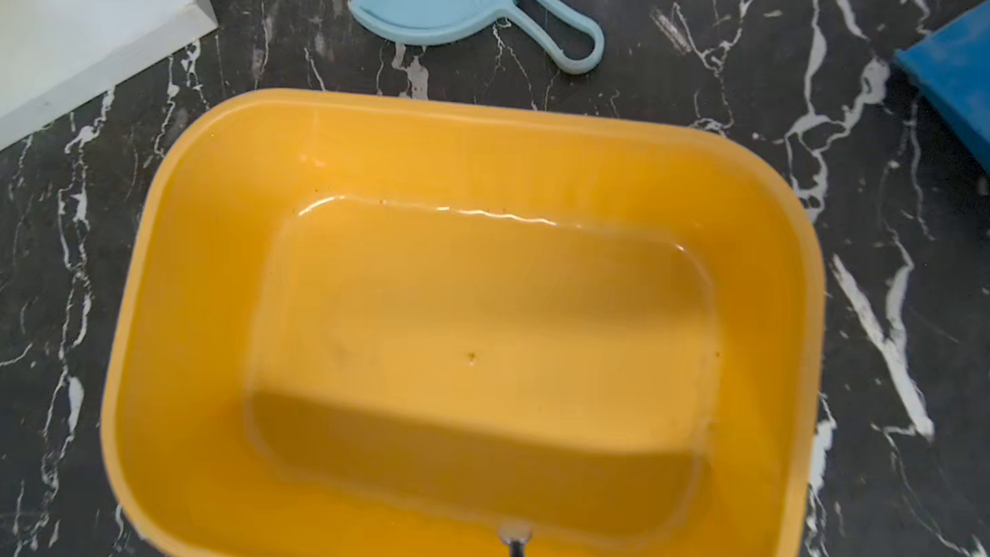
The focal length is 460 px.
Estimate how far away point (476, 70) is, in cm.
24.1
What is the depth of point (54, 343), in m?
0.253
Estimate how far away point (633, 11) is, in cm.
23.4
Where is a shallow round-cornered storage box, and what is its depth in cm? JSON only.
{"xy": [467, 325], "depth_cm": 22.3}
